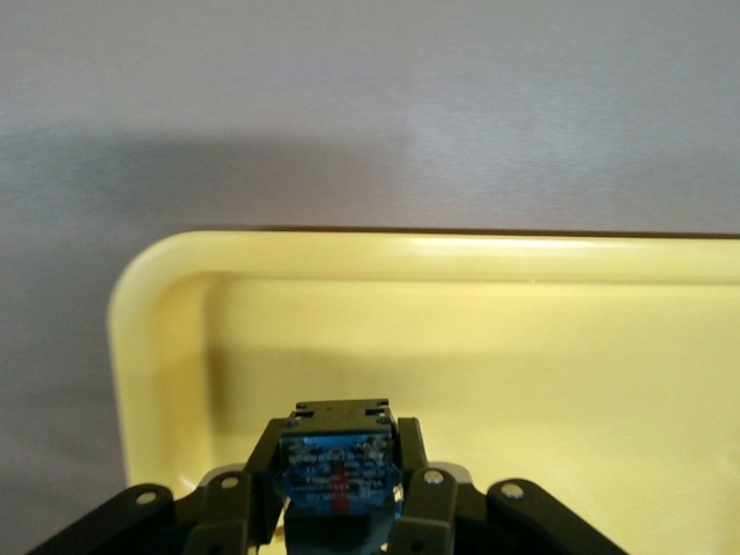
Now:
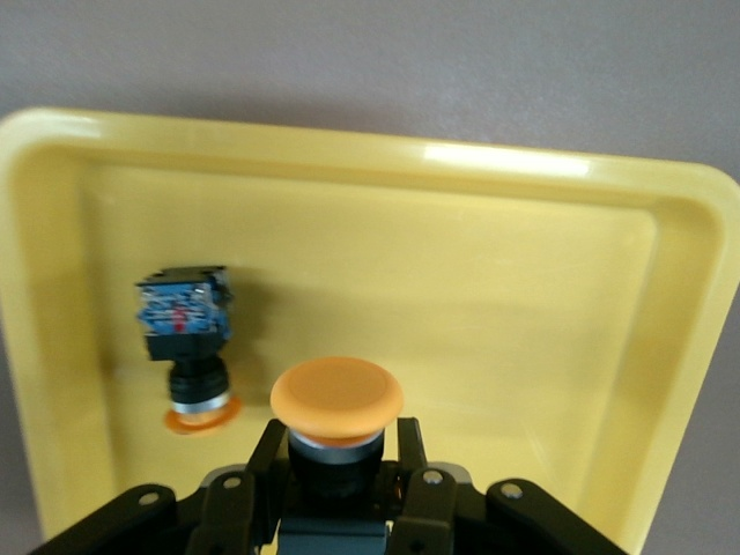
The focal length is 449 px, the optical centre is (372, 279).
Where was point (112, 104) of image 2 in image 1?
[241, 215]
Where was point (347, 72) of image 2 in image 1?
[500, 166]
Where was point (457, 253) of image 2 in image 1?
[614, 347]
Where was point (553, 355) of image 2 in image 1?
[716, 446]
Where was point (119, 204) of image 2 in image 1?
[244, 321]
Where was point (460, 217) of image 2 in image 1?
[618, 309]
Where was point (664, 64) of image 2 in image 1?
out of view
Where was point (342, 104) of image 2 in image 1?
[495, 200]
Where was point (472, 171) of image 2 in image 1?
[659, 270]
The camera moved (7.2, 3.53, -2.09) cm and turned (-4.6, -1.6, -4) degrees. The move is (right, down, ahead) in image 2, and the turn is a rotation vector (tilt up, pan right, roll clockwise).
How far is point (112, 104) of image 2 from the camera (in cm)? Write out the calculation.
Match in image 1: (241, 215)
Lens distortion: small
With the camera's turn undone = (241, 215) rotated by (4.6, 1.6, 4) degrees = (259, 170)
Shift in x = 259 - 112 = 147 px
Pixels from centre = 259 - 372 = -113 px
Depth = (focal length * move right - pixels from centre * move ahead) / shift = (449 * 7.2 - (-113) * (-2.09)) / 147 = (3232.8 - 236.17) / 147 = 2996.63 / 147 = 20.4 cm
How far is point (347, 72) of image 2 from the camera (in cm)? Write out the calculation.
Match in image 1: (500, 166)
Lens distortion: small
With the camera's turn undone = (500, 166) rotated by (4.6, 1.6, 4) degrees = (526, 136)
Shift in x = 526 - 347 = 179 px
Pixels from centre = 526 - 372 = 154 px
Depth = (focal length * move right - pixels from centre * move ahead) / shift = (449 * 7.2 - 154 * (-2.09)) / 179 = (3232.8 - (-321.86)) / 179 = 3554.66 / 179 = 19.9 cm
